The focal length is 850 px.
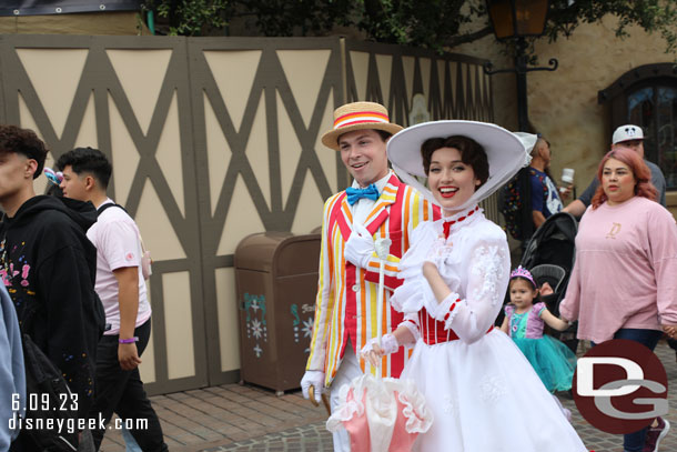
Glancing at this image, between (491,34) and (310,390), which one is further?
(491,34)

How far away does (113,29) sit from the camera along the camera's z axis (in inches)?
305

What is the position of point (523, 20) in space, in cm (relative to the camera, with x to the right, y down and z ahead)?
(184, -205, 843)

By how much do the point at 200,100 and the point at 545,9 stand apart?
369cm

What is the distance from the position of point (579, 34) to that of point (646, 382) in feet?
27.4

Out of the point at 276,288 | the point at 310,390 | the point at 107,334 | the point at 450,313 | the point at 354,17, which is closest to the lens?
the point at 450,313

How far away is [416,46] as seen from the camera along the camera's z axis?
30.3ft

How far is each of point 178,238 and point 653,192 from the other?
12.5 feet

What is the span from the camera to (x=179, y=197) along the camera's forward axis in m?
7.00

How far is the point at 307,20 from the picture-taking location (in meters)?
10.3

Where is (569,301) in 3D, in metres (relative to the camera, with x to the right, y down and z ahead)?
(1.39, 0.45, 5.08)

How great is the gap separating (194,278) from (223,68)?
5.86 ft

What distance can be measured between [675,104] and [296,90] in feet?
23.4

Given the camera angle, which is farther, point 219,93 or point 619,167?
point 219,93

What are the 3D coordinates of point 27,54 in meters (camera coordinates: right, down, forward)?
(-2.37, -1.30, 6.43)

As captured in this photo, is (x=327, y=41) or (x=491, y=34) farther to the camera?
(x=491, y=34)

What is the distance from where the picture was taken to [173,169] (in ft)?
22.9

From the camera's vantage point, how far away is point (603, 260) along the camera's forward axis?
480 cm

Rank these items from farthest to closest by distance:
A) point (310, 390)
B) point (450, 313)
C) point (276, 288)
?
point (276, 288) > point (310, 390) > point (450, 313)

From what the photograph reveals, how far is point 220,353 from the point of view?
7.23 meters

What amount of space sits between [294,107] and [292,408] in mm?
2645

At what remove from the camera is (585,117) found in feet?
40.0

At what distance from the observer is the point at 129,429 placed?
4.75 meters
